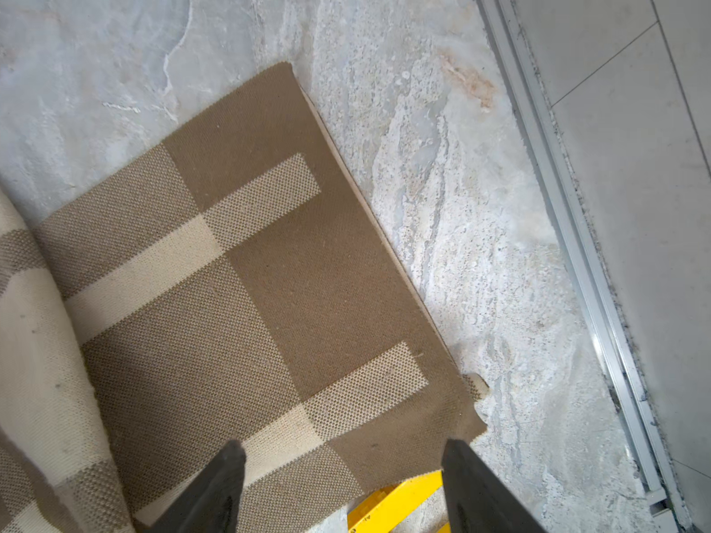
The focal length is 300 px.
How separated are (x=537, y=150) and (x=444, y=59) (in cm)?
10.9

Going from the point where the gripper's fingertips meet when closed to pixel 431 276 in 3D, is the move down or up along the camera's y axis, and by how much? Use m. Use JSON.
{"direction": "up", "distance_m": 0.047}

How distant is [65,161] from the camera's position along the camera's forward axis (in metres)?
0.22

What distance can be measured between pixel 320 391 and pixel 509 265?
0.17 m

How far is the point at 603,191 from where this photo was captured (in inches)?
10.58

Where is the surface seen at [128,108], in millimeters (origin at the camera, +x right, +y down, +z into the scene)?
(-173, -112, 225)

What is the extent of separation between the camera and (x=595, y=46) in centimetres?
24.2

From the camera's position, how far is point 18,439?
185 mm

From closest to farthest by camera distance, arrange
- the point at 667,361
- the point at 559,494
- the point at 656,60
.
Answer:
the point at 656,60
the point at 559,494
the point at 667,361

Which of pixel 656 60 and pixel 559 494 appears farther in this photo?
pixel 559 494

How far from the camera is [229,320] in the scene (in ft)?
0.71

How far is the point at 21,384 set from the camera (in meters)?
0.19

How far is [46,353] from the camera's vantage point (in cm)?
18.8

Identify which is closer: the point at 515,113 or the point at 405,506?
the point at 405,506

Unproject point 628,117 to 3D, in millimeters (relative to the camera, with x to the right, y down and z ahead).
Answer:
(204, -104, 236)

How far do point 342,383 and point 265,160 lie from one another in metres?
0.17

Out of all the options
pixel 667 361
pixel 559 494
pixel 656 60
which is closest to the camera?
pixel 656 60

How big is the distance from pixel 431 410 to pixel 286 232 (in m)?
0.17

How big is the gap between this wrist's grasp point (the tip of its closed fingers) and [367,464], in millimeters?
152

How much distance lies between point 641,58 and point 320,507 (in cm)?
37.3

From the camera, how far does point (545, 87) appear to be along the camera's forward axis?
0.946ft

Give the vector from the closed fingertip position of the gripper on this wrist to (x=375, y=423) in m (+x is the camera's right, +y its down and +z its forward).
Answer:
(0.017, 0.055, 0.127)

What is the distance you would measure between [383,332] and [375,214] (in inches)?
3.33

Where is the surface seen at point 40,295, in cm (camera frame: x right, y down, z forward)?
(-21.5, 1.8, 19.5)

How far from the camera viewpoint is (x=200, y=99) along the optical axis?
0.753 feet

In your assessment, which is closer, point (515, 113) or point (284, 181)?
point (284, 181)

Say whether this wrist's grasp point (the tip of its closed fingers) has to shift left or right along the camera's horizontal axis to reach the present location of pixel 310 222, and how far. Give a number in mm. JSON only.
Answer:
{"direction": "left", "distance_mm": 32}
